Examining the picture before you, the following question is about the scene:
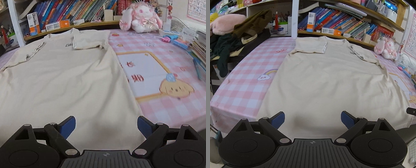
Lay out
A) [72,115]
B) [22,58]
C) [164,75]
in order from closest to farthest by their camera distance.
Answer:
1. [72,115]
2. [164,75]
3. [22,58]

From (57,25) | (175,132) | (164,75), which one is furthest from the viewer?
(57,25)

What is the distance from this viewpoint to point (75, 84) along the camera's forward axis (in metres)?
0.277

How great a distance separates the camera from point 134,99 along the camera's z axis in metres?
0.221

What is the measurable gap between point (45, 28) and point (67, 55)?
397 millimetres

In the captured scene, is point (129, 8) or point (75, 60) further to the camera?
point (129, 8)

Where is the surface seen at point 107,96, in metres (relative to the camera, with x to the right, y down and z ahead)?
(0.009, 0.024, 0.237)

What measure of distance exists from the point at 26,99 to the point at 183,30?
721 mm

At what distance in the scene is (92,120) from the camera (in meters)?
0.199

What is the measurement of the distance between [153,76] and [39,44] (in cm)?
54.3

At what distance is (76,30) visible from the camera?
23.08 inches

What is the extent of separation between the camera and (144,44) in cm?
44.6

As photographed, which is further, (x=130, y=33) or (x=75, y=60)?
(x=130, y=33)

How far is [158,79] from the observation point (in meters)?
0.275

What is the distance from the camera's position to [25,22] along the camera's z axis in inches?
23.31

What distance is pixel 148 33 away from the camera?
1.856ft

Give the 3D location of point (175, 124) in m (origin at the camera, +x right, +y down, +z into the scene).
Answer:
(0.133, 0.073, 0.178)

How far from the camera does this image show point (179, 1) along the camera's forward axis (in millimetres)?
713

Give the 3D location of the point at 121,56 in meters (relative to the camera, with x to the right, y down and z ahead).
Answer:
(0.060, -0.087, 0.368)

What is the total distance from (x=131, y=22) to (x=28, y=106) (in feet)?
1.902

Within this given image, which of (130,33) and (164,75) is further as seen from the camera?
(130,33)

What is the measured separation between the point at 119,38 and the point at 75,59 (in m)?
0.236

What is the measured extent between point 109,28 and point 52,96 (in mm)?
571
